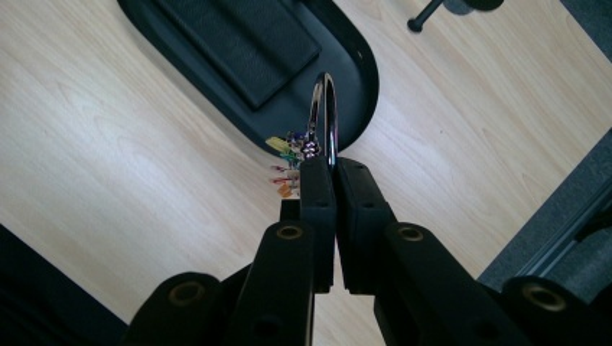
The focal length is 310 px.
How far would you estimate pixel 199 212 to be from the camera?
1.084 feet

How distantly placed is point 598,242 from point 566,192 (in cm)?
25.7

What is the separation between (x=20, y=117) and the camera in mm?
306

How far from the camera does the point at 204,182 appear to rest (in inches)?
12.97

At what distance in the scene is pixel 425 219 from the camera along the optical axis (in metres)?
0.363

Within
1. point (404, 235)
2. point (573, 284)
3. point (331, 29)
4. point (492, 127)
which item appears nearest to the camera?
point (404, 235)

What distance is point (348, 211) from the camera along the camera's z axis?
0.083 m

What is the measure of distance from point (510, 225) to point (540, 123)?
129mm

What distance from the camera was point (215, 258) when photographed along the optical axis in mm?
335

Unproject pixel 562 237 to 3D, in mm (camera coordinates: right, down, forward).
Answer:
(1028, 258, 1246)

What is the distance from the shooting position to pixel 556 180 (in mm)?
384

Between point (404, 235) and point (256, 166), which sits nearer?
point (404, 235)

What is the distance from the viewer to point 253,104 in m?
0.313

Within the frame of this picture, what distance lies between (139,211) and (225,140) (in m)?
0.115

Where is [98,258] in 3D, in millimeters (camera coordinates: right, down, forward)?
(-212, 89, 320)

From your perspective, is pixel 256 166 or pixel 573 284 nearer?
pixel 256 166

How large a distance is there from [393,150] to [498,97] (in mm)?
144
